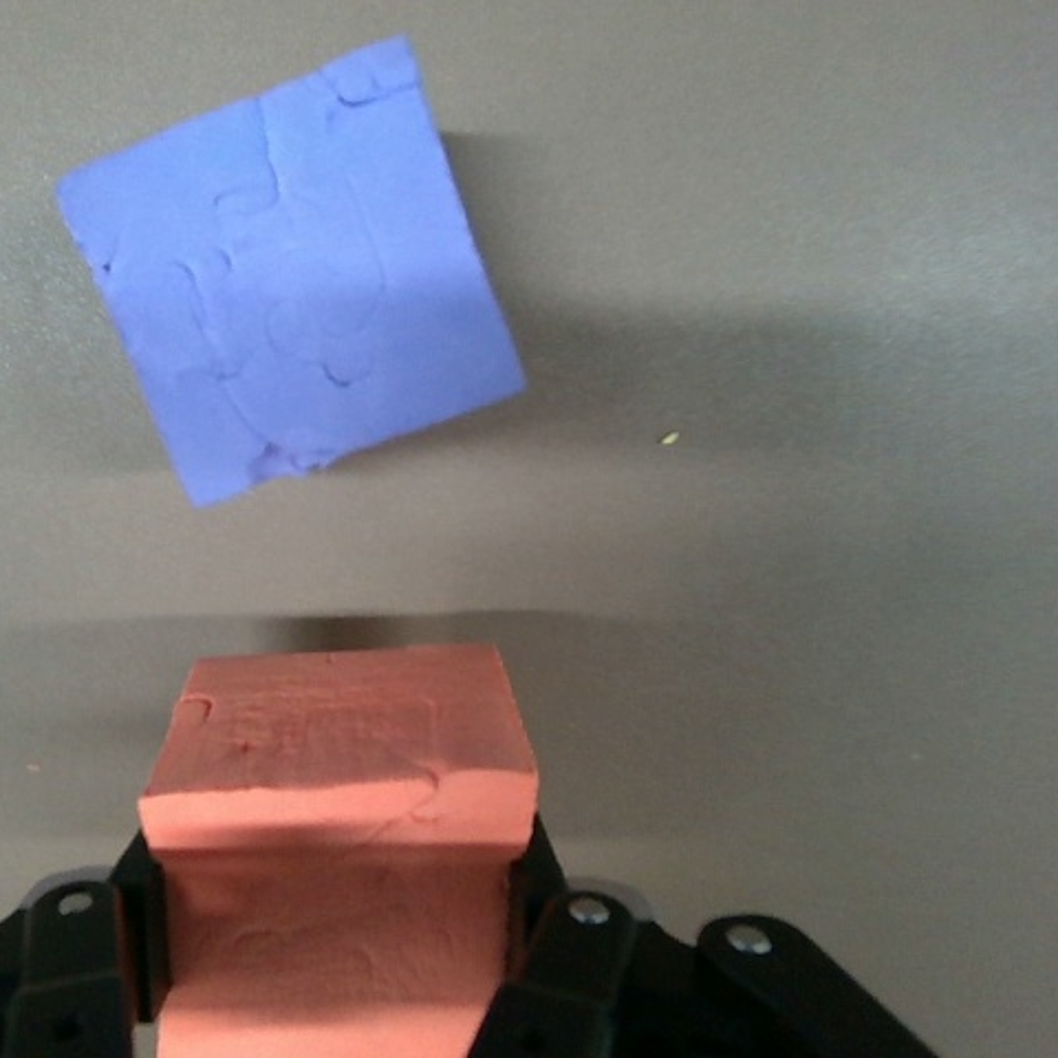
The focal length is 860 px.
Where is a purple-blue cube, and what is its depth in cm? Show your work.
Position in the image: (281, 254)
Edges: (228, 107), (356, 450)
Apparent size = √((356 − 228)² + (450 − 107)²) = 366 px
True size ≈ 5.8 cm
Distance = focal length × true size ÷ apparent size = 860 × 5.8 ÷ 366 = 13.6 cm
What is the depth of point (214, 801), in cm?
12.7
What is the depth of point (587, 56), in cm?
18.4
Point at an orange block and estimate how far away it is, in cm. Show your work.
Position in the image: (336, 805)
Edges: (153, 851), (521, 851)
Apparent size = 521 − 153 = 368 px
True size ≈ 5.7 cm
Distance = focal length × true size ÷ apparent size = 860 × 5.7 ÷ 368 = 13.3 cm
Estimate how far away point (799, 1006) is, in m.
0.095
